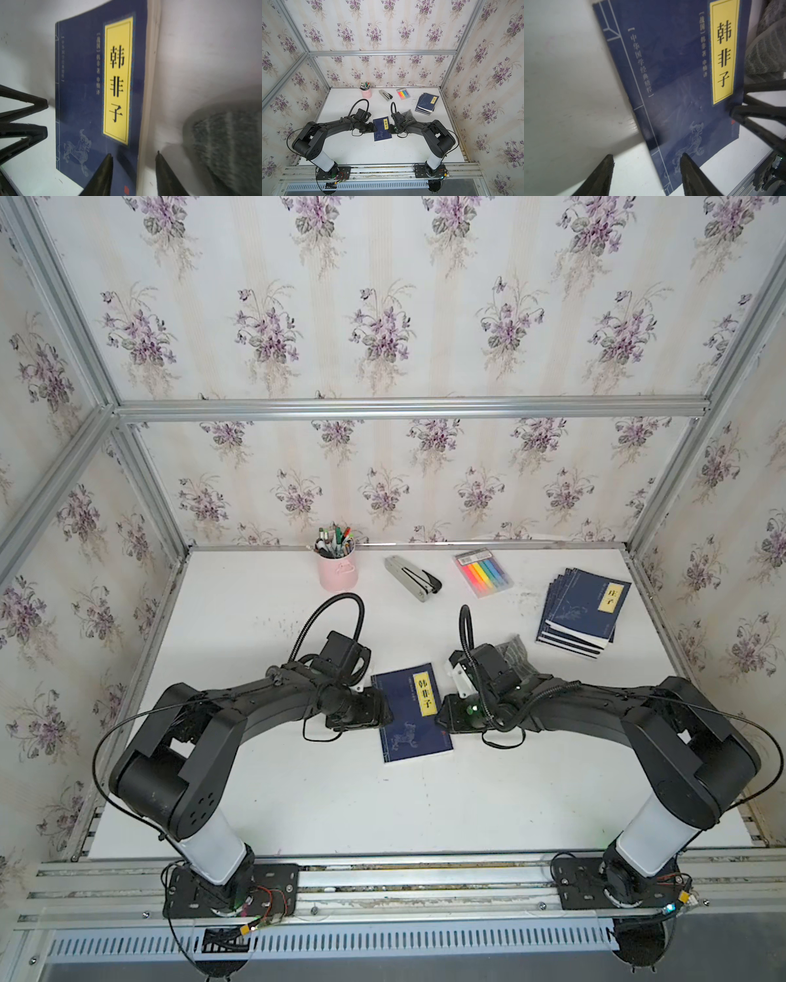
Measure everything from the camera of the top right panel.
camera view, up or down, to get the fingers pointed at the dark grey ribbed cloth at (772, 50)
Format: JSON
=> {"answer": "up"}
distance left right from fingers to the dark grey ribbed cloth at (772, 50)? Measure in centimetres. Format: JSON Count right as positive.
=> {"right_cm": 17.1}
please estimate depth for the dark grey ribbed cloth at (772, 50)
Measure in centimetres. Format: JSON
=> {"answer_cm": 15.0}
